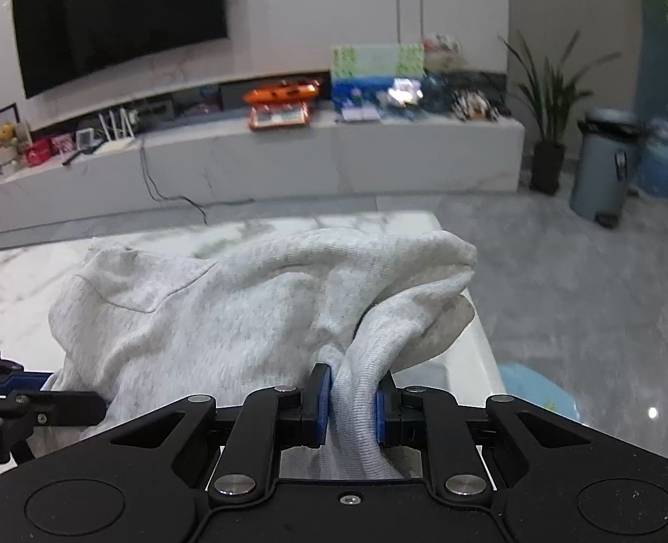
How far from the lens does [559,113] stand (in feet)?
4.738

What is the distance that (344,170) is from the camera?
1.539 m

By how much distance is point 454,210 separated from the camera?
148.7cm

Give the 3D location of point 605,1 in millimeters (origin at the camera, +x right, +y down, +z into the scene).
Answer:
(1380, -1416, 1316)

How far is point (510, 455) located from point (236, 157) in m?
1.580

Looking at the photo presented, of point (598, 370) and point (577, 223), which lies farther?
point (577, 223)

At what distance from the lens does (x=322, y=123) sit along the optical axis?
4.833ft

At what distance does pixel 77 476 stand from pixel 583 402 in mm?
950

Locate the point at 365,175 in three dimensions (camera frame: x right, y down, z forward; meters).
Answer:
(0.123, -0.383, 1.551)

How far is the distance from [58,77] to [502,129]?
2040 mm

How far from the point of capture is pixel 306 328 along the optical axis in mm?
146

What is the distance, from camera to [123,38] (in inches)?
52.23

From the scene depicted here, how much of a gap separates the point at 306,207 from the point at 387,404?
57.28 inches

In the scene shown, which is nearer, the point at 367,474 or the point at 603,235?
the point at 367,474

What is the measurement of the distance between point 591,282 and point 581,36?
4.439 ft

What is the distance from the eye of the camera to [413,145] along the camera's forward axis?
1.480 m

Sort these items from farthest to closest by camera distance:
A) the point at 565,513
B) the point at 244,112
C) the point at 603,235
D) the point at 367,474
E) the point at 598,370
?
the point at 244,112 > the point at 603,235 > the point at 598,370 > the point at 367,474 > the point at 565,513

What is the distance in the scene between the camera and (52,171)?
4.961ft

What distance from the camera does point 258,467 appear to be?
61 mm

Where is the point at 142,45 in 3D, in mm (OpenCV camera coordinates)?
(-835, -974, 1357)

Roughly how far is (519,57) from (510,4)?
0.929ft

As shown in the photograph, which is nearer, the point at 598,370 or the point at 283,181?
the point at 598,370

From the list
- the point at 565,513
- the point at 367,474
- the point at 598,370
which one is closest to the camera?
the point at 565,513
